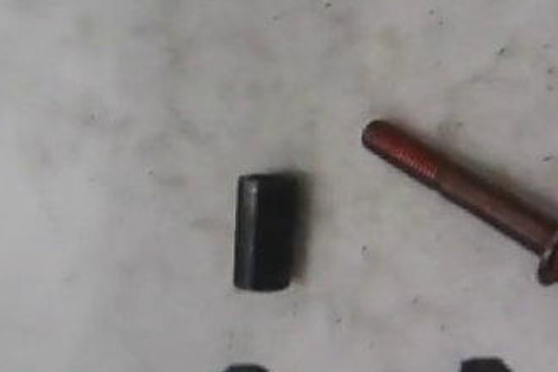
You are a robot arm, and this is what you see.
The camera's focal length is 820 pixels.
Q1. how wide would u say the loose sleeve at pixel (263,233) is
A1. 1.9 centimetres

Q2. Tell which is farther away: the loose bolt at pixel (484,201) or the loose sleeve at pixel (263,233).
Options: the loose sleeve | the loose bolt
A2. the loose sleeve

Q3. Longest side of the loose sleeve at pixel (263,233) — how long?
Options: 7.5 centimetres | 3.6 centimetres
A3. 3.6 centimetres

